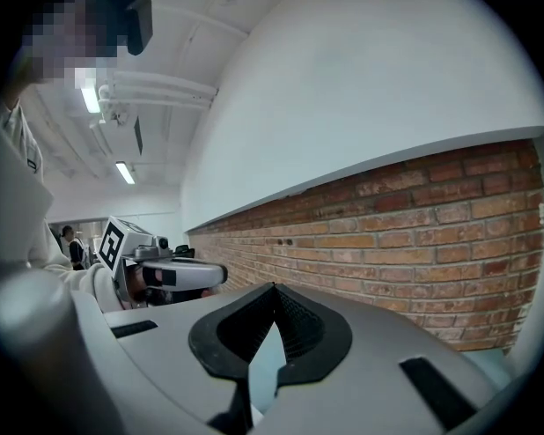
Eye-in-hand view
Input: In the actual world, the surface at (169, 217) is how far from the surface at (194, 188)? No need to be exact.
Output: approximately 2590 millimeters
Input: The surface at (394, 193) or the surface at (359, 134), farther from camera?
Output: the surface at (394, 193)
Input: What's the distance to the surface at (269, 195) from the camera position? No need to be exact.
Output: approximately 549 millimeters
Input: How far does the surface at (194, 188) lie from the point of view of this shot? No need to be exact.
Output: approximately 1801 millimeters
